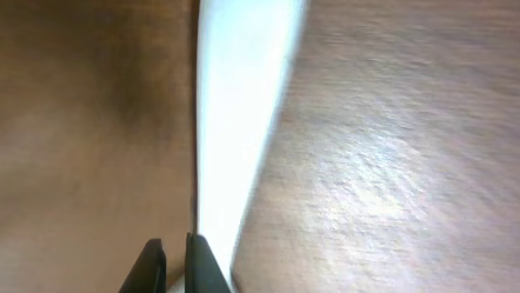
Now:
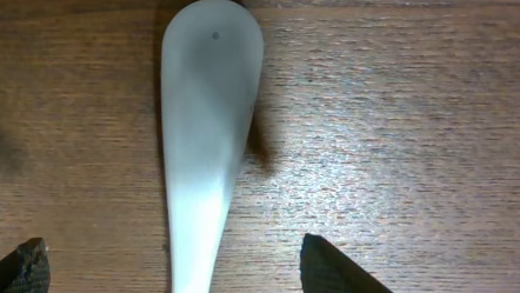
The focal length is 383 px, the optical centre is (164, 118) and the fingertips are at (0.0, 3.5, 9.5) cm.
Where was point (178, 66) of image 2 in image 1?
[216, 13]
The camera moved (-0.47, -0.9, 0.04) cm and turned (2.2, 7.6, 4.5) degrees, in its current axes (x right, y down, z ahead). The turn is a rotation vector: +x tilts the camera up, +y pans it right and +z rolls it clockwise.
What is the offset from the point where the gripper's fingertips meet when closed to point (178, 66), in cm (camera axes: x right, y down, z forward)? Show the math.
Match in image 1: (216, 13)
Lens distortion: small
Without the rotation = (216, 13) rotated by (-2.2, -7.6, -4.5) degrees = (157, 28)
Parallax in y = 28 - 66 = -38 px
Pixels from centre = 28 - 118 = -90 px
Depth = (focal length · move down - pixels from centre · move ahead) / parallax = (383 · (-0.9) - (-90) · 0.04) / (-38) = (-344.7 - (-3.6)) / (-38) = -341.1 / (-38) = 9.0 cm
Right of the camera = (x - centre x) · depth / focal length = (178 - 164) · 9.0 / 383 = 0.3 cm
Down from the camera = (y - centre y) · depth / focal length = (66 - 118) · 9.0 / 383 = -1.2 cm
From the fingertips = (right, down, depth) - fingertips = (0.3, -1.2, 9.0) - (0.0, 3.5, 9.5) = (0.3, -4.7, -0.5) cm
Between the fingers? no
